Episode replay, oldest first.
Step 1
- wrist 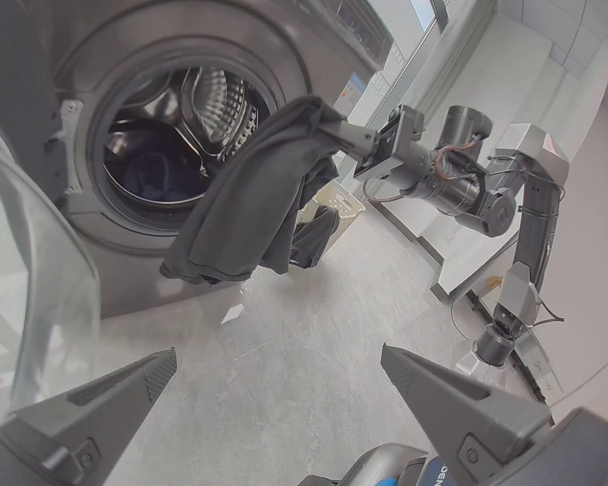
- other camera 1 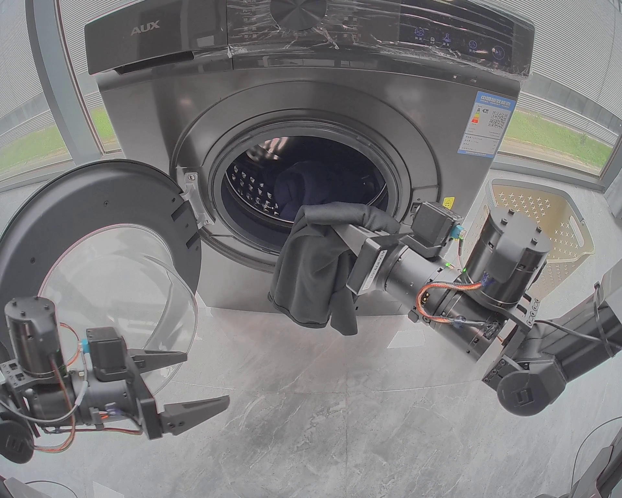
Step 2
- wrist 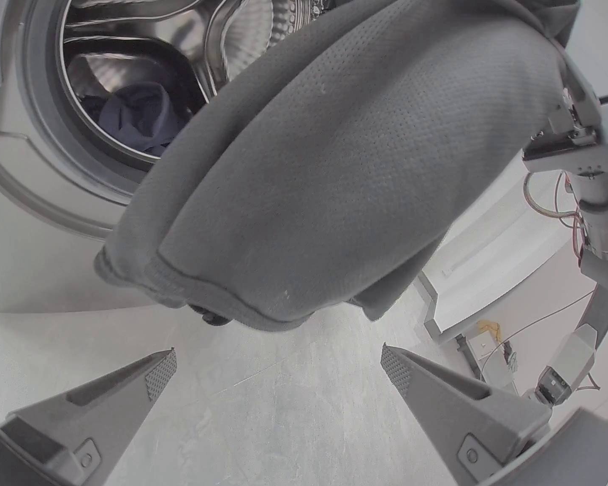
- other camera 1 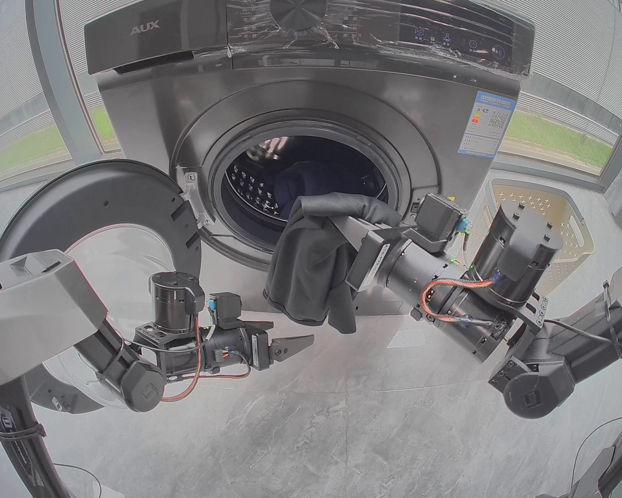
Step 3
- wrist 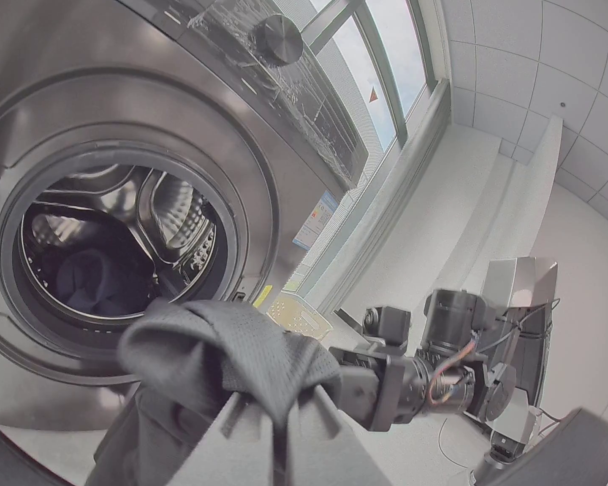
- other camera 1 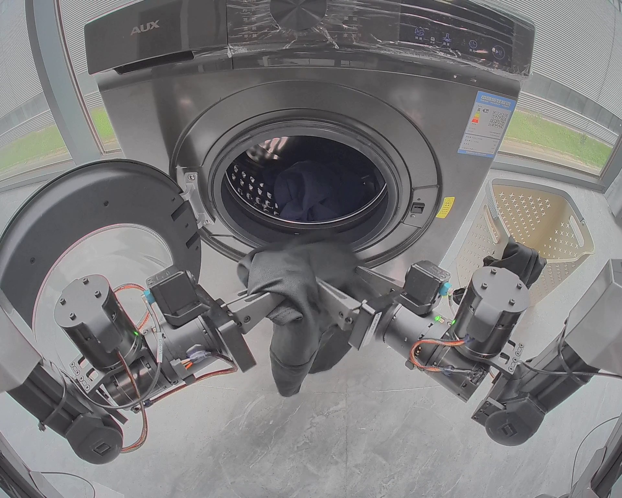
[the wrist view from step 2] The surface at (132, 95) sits 22.9 centimeters from the camera.
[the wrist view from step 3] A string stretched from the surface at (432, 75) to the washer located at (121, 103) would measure 300.0 centimeters.
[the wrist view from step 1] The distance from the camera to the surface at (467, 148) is 22.9 centimeters.
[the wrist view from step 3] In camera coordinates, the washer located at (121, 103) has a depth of 13.4 centimeters.
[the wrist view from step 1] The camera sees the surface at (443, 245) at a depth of 241.5 centimeters.
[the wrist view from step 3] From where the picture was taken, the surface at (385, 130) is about 188.8 centimeters away.
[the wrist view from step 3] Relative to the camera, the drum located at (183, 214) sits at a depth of 51.9 centimeters.
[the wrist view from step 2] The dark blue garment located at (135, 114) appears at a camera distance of 24.8 centimeters.
